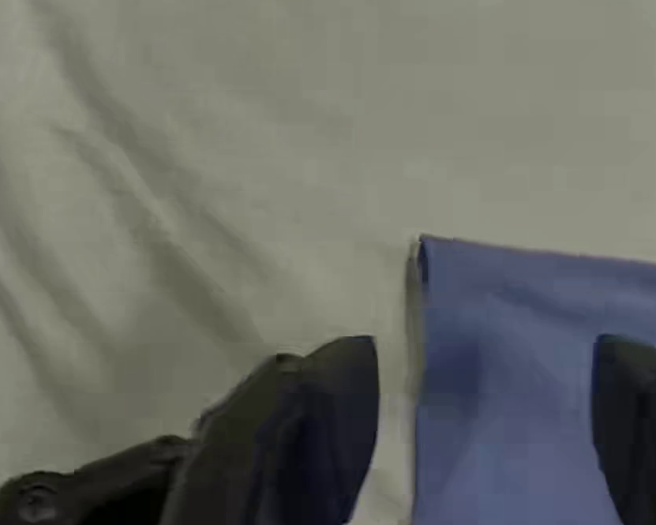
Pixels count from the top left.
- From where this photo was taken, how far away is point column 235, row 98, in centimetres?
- The depth is 22.1 centimetres.
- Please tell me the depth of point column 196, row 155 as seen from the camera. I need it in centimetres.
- Estimated at 20.9 centimetres.
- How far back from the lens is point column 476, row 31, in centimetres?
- Estimated at 24.0 centimetres.
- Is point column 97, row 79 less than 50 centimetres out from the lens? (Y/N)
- Y
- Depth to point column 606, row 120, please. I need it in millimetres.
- About 213 millimetres.
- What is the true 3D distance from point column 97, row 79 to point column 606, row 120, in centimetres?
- Looks like 29.6 centimetres.
